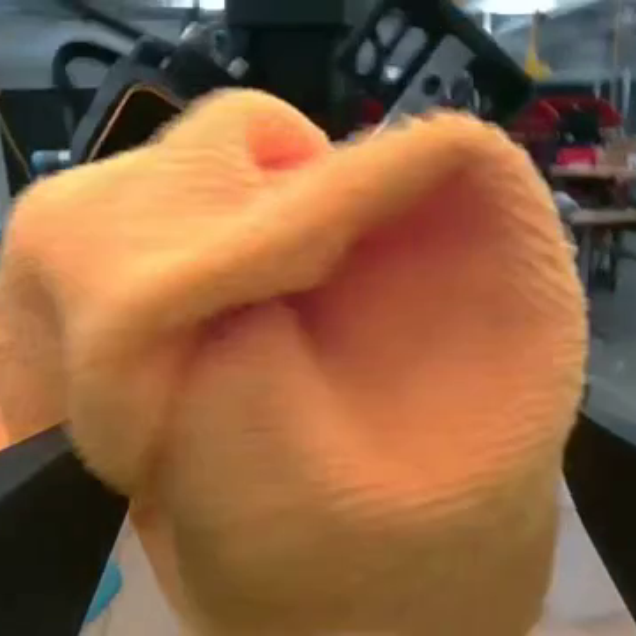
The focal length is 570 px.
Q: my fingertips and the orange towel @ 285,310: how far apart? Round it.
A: 4 cm
